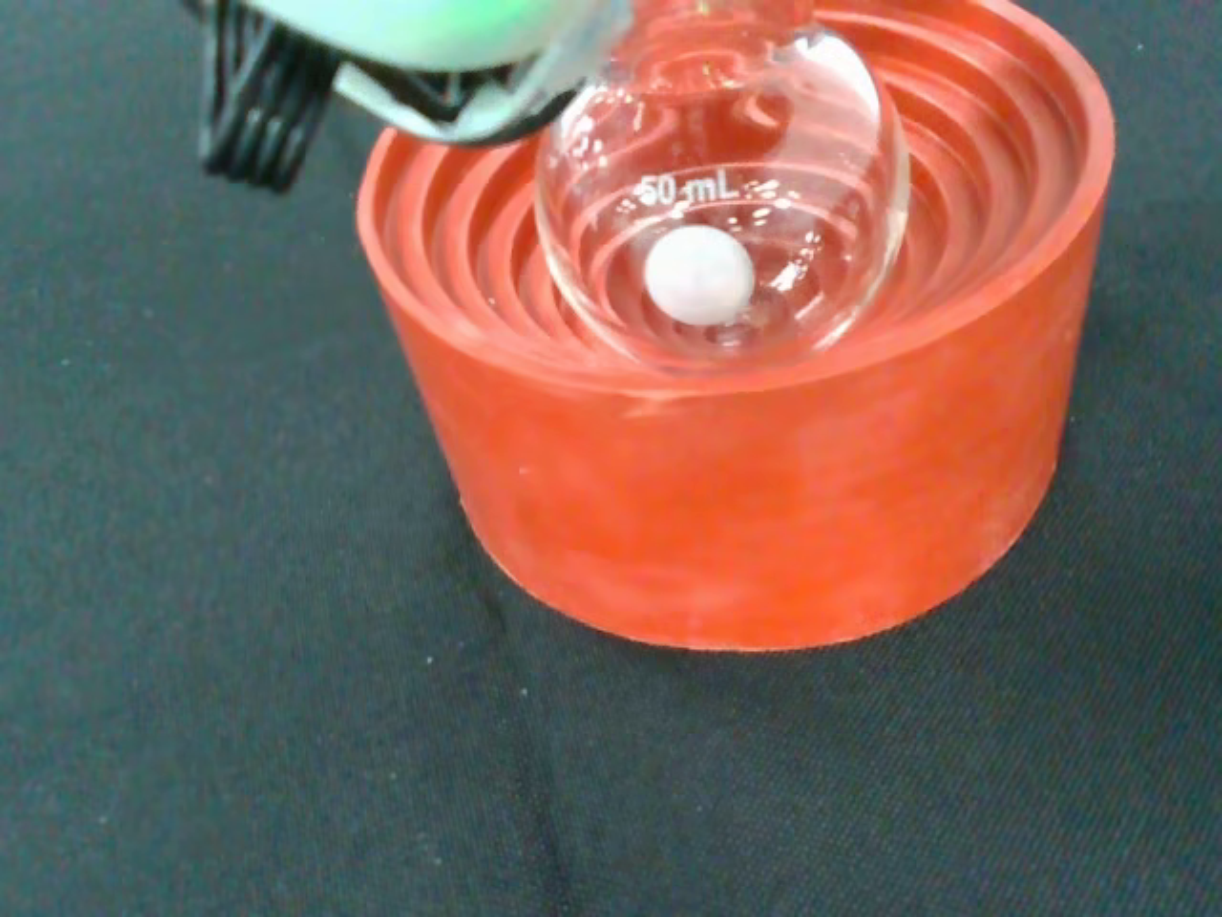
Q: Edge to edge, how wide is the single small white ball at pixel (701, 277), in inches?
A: 0.5in.
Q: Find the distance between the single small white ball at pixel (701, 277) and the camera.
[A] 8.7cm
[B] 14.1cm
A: [B] 14.1cm
